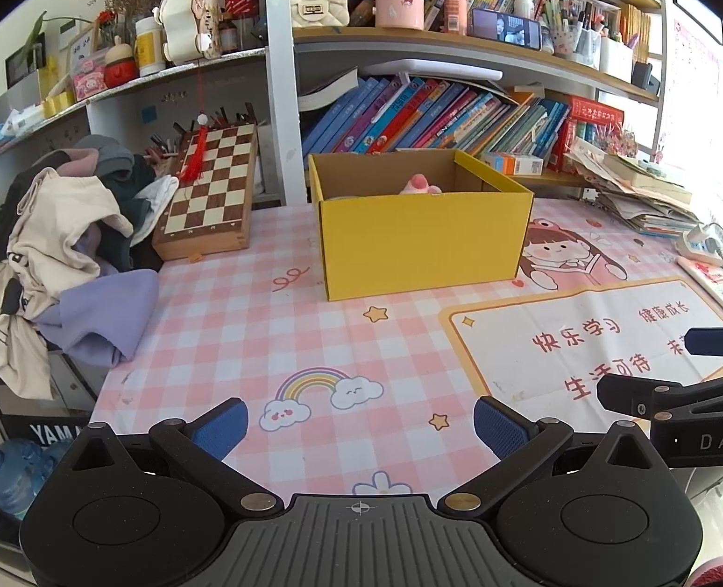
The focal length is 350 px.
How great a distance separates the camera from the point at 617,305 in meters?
0.37

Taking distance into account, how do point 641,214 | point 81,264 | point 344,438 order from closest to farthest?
point 344,438, point 81,264, point 641,214

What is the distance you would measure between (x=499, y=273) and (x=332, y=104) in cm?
48.1

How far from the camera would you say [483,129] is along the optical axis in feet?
2.24

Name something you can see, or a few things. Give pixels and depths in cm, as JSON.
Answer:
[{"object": "pink toy", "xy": [420, 184], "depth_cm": 46.8}, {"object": "tabletop", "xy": [249, 330], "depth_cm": 35.0}, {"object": "yellow box", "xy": [422, 236], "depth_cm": 35.8}]

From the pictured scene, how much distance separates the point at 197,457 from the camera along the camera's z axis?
7.2cm

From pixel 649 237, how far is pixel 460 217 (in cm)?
56.5

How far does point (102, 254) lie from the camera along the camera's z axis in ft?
1.26

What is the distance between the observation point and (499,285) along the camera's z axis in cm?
40.8

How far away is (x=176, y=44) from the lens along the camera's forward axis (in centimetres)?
37.9

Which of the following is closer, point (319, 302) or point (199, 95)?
point (319, 302)

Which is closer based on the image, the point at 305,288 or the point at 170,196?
the point at 305,288

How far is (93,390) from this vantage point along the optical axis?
0.86 meters

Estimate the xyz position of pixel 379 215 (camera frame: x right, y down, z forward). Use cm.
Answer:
(1.7, -7.6, 33.5)

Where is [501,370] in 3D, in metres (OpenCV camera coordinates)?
(0.129, 0.070, 0.298)

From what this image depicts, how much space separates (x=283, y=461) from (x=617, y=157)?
0.86m

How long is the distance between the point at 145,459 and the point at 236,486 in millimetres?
38

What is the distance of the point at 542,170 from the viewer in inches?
29.17
